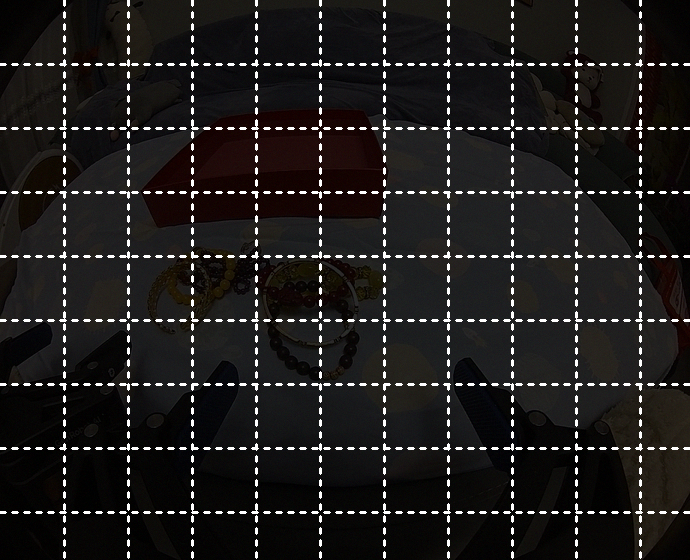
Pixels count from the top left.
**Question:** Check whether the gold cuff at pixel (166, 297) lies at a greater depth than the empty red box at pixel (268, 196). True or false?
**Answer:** false

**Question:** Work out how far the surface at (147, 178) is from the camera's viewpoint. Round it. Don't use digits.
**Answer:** twelve inches

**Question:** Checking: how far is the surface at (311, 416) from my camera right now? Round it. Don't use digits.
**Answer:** five inches

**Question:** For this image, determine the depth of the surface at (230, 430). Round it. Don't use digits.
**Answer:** five inches

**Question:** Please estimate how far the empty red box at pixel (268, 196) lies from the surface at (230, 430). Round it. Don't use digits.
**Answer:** seven inches

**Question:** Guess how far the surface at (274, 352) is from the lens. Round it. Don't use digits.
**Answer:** six inches

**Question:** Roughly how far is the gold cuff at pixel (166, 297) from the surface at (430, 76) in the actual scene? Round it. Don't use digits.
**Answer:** fifty-five inches

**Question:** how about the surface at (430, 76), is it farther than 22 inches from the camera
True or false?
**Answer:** true

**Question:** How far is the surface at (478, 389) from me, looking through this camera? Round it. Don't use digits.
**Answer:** three inches

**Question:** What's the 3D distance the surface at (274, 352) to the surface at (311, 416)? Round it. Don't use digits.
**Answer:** two inches

